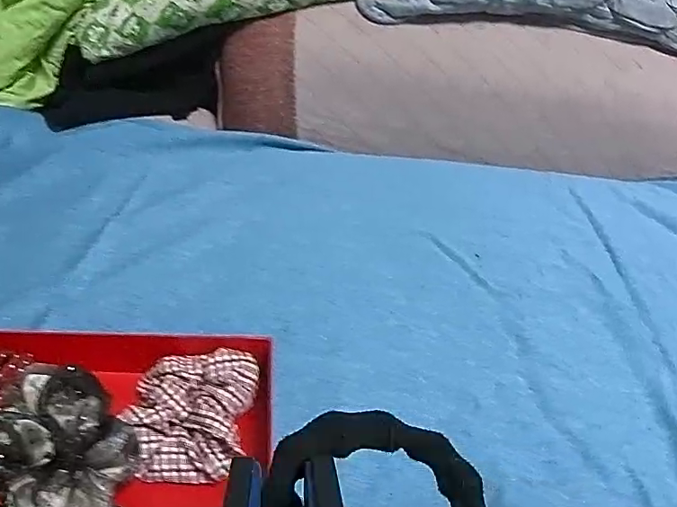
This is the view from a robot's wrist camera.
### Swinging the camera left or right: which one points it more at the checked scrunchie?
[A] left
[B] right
[A]

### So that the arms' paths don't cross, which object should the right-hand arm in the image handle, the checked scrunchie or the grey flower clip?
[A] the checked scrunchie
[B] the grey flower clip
[A]

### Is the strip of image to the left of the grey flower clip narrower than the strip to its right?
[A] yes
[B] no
[A]

